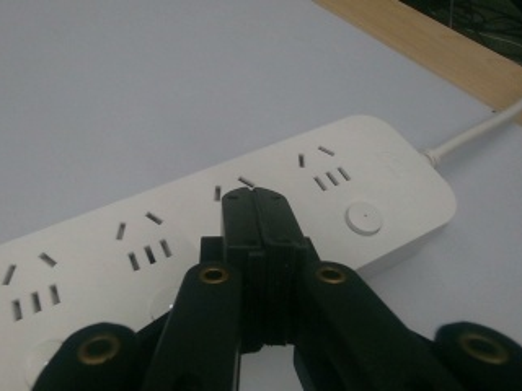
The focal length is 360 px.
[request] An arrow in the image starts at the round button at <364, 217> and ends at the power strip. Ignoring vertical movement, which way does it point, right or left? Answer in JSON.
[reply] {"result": "left"}
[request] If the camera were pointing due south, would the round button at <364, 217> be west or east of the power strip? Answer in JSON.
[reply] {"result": "west"}
